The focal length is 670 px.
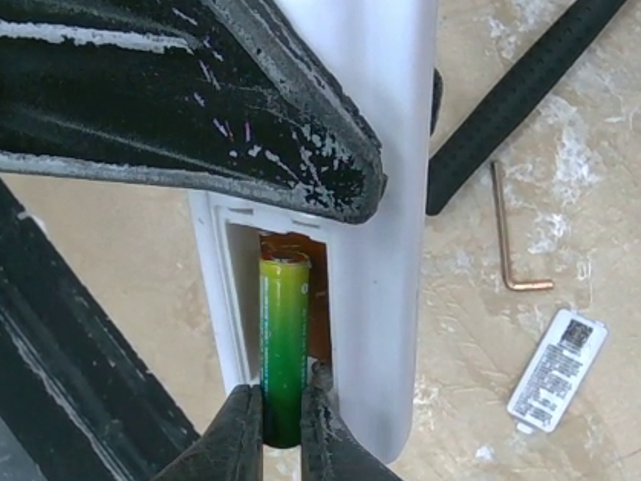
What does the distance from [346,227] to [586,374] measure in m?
0.237

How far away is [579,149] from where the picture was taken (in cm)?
30.3

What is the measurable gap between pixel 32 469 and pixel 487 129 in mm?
336

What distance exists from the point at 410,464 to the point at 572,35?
215 mm

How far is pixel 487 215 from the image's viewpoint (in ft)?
1.036

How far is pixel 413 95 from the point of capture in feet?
0.346

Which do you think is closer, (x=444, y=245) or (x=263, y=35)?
(x=263, y=35)

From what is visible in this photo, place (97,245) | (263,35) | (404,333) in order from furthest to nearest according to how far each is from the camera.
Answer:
(97,245) → (404,333) → (263,35)

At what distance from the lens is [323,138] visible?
100mm

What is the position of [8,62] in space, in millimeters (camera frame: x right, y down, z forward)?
(-53, -30, 112)

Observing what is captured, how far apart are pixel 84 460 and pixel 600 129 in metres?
0.335

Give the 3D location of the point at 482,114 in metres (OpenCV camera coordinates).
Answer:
(0.071, -0.055, 0.299)

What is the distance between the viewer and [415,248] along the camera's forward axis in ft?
0.407

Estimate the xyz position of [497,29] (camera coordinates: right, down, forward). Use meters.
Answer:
(0.079, -0.093, 0.307)

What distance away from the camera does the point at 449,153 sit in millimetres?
304

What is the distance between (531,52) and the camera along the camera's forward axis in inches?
11.51

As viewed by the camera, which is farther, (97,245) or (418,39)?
(97,245)

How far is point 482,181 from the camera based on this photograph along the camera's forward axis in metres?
0.315

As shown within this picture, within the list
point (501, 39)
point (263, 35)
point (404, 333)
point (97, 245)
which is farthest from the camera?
point (97, 245)

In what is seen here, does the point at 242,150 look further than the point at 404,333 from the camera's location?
No

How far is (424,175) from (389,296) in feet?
0.083

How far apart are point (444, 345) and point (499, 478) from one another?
73 millimetres

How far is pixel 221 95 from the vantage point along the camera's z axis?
0.335 ft
